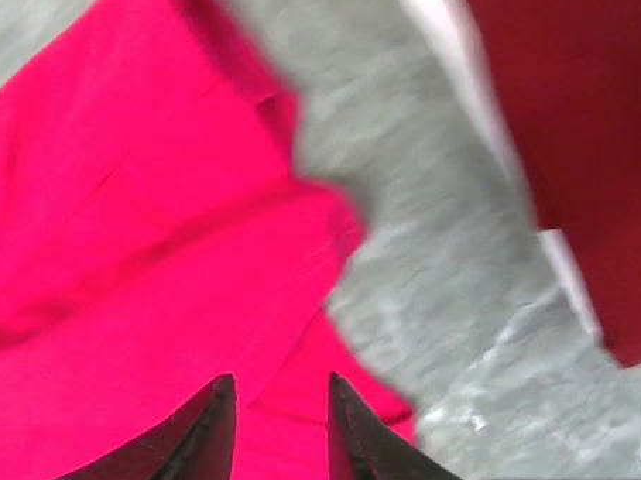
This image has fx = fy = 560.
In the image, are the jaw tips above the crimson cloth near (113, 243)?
no

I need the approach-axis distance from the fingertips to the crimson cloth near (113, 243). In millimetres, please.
95mm

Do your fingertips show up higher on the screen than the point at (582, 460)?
yes

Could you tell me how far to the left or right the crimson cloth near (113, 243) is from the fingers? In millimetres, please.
74mm left

